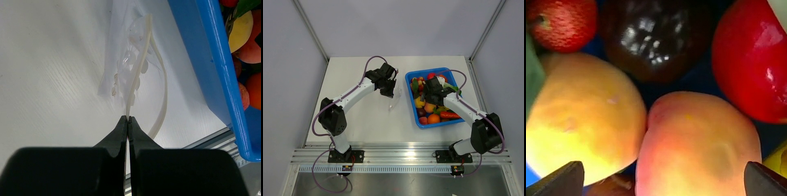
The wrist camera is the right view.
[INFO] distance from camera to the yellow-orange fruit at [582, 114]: 6.2 inches
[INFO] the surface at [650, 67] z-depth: 6.8 inches
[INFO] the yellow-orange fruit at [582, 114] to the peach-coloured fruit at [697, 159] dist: 2.4 inches
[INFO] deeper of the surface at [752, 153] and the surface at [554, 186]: The surface at [752, 153]
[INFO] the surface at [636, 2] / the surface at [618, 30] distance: 0.7 inches
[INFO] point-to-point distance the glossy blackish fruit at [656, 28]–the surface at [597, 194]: 4.4 inches
